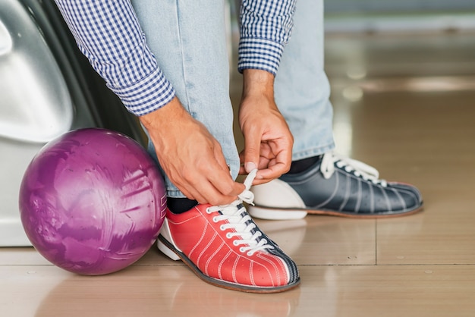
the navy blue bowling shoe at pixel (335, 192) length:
1 ft.
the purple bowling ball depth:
5 ft.
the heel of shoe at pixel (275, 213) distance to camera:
6 ft.
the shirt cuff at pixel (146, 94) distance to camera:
5 ft.
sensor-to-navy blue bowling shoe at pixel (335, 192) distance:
6 ft.
